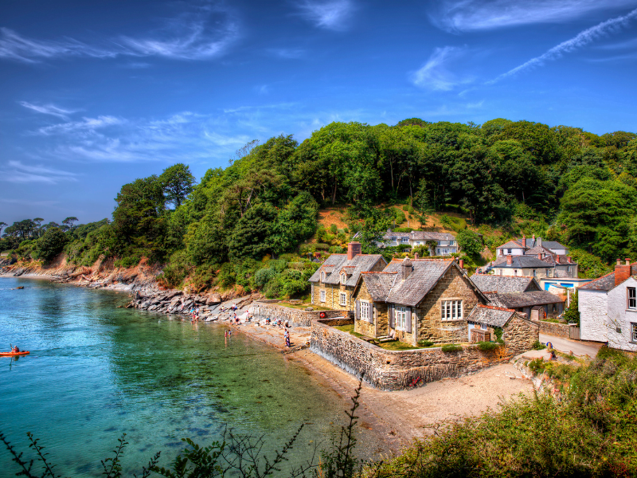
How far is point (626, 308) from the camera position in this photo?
22.9 m

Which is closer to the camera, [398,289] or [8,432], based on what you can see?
[8,432]

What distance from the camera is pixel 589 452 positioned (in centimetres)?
1022

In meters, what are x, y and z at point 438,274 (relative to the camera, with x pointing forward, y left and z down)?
(24.88, -7.82, 2.31)

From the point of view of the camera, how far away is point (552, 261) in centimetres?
5138

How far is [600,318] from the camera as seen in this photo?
24.8 metres

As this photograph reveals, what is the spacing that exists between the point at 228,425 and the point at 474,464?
12.7 meters

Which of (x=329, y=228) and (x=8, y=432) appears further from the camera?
(x=329, y=228)

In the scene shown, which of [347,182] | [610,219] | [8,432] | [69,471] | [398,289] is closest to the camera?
[69,471]

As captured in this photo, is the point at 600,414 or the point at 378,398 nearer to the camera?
the point at 600,414

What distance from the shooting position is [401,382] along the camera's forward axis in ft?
70.9

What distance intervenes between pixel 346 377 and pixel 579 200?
54.0 m

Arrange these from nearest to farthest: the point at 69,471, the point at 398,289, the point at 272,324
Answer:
the point at 69,471 → the point at 398,289 → the point at 272,324

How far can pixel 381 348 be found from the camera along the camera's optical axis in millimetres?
22141

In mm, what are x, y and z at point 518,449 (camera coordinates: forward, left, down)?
(10414, -5470, 5753)

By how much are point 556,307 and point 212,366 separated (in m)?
29.2

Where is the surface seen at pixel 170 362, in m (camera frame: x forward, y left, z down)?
(30.00, 11.62, 9.74)

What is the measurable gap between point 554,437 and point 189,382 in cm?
2158

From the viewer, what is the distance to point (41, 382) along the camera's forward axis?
26031 millimetres

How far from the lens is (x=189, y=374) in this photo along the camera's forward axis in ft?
88.4

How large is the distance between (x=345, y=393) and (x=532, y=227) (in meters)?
65.7

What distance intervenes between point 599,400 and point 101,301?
70021 mm

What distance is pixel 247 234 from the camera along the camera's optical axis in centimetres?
5931
